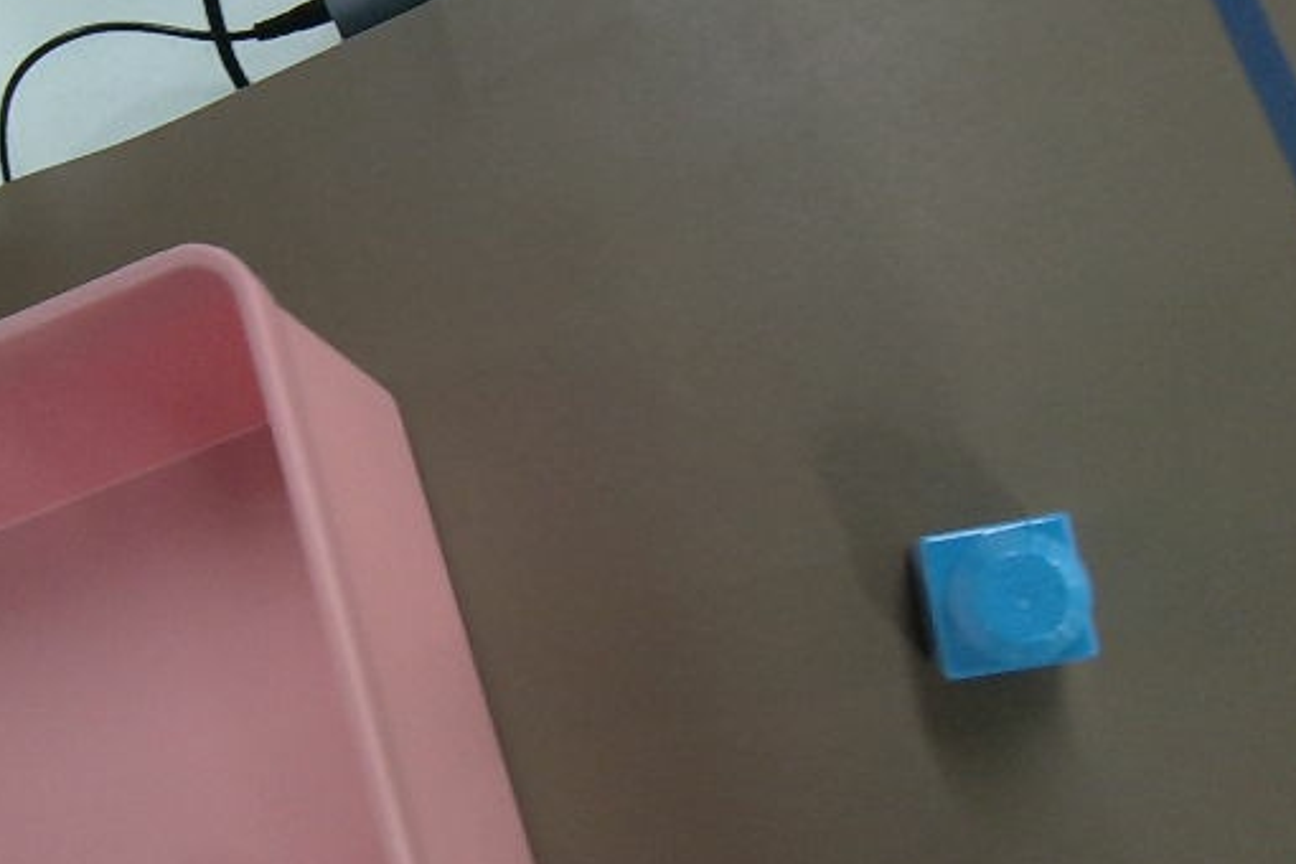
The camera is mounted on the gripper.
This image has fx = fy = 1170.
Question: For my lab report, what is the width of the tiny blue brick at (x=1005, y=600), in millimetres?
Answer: I'd say 36 mm.

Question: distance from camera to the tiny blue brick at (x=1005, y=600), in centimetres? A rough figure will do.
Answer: Looks like 23 cm.

